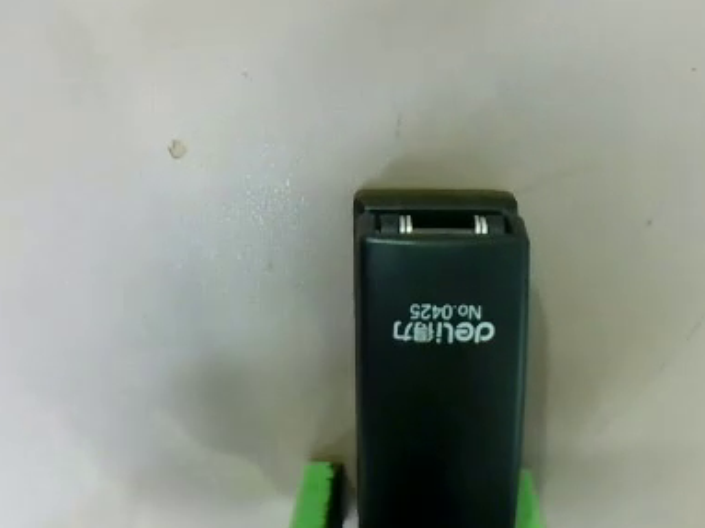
From where this photo was taken, how far away is pixel column 538, row 343 (inches)? Leave out the unit.
5.6
How far from the camera would you say pixel column 534, row 317 is (inches)? Leave out the unit.
5.5
Quick one: depth of the black stapler located at column 440, row 418 (inches)? Leave out the unit.
4.1
What depth would a depth sensor at the camera report for pixel column 98, row 153 (inches)? Leave out the unit.
5.4
How far off is pixel column 32, row 63 from whoever took this picture (inches)? Leave out the unit.
5.2
What's the as-the-crow-flies distance from pixel column 531, row 13 to pixel column 32, row 63 (inches)? Leave out the unit.
4.2
Tell which is farther away: pixel column 124, row 405 or pixel column 531, row 13.
pixel column 124, row 405
Now find how far pixel column 124, row 405 is from the black stapler located at column 440, row 418. (in inches) Leave out the unit.
3.5
